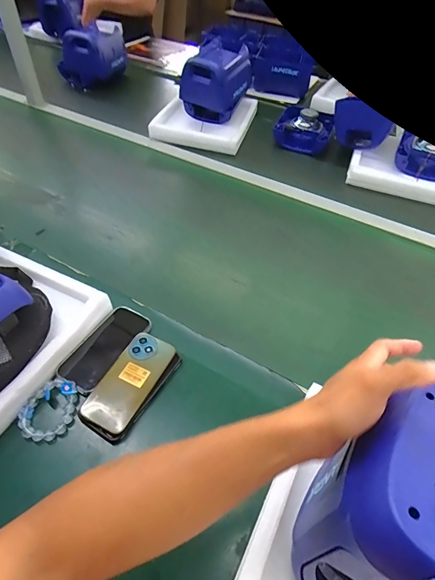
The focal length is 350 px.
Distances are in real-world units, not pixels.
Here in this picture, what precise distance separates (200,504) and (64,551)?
10.2 centimetres

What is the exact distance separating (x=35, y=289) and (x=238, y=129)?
82.2cm

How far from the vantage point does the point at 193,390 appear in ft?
1.818

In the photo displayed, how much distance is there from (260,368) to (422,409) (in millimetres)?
314

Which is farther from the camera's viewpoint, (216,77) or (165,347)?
(216,77)

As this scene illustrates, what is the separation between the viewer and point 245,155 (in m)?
1.164

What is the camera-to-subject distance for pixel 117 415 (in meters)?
0.488

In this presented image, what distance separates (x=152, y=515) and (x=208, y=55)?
1.302 meters

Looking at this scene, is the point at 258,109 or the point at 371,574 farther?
the point at 258,109

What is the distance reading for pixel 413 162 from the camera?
3.356 ft

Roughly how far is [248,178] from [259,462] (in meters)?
0.886

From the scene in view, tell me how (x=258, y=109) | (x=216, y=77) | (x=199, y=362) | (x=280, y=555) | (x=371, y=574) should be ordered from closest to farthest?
(x=371, y=574) → (x=280, y=555) → (x=199, y=362) → (x=216, y=77) → (x=258, y=109)

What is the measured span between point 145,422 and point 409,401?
0.372 m

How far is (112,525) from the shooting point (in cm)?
26.2

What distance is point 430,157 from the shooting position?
1.021m

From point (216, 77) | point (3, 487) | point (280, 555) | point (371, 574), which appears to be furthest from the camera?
point (216, 77)

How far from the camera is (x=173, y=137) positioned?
112.3cm

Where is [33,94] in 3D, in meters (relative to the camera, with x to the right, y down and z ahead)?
(-0.634, -0.673, 1.189)

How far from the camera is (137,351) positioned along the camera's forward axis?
56.0 cm

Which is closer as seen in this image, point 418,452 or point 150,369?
point 418,452

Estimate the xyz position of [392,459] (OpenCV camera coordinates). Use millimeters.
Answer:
(124, 120, 244)

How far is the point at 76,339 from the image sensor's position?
0.559 m

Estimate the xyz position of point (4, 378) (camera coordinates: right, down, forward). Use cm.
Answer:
(-29.6, 12.3, 48.1)
